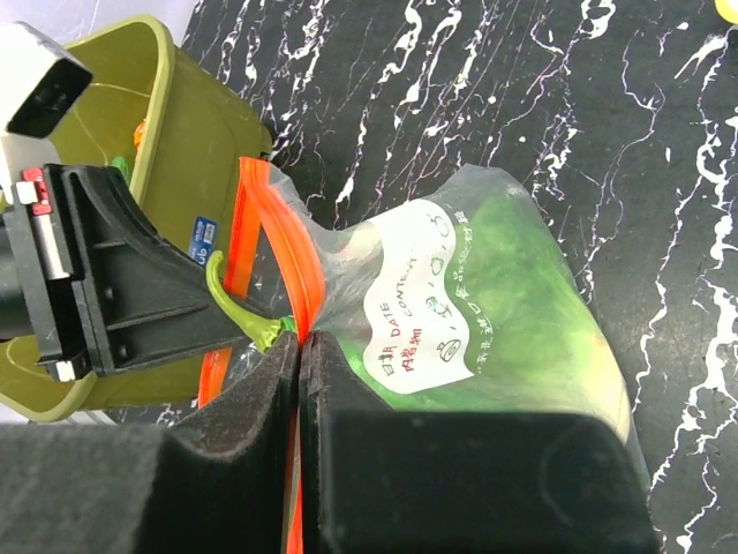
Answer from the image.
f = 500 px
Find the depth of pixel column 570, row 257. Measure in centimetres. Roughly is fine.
37 centimetres.
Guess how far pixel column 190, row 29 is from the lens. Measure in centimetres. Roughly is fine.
70 centimetres.
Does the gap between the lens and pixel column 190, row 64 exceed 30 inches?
No.
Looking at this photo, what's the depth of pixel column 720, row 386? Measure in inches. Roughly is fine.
12 inches.
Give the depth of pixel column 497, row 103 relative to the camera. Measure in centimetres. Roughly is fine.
43 centimetres.
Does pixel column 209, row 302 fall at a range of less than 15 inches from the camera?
Yes.
